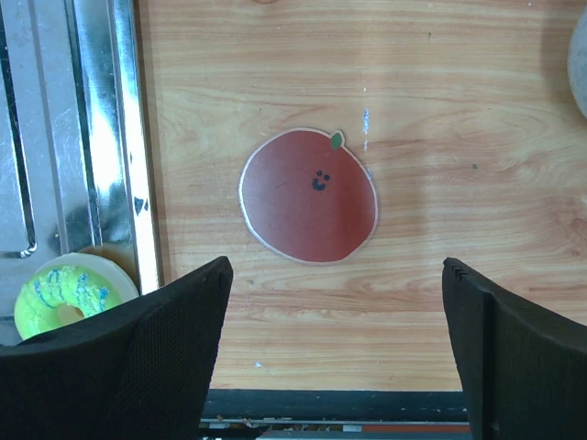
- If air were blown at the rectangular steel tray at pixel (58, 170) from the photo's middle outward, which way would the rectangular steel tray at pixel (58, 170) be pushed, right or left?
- left
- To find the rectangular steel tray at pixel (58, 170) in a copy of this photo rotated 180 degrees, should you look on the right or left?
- right
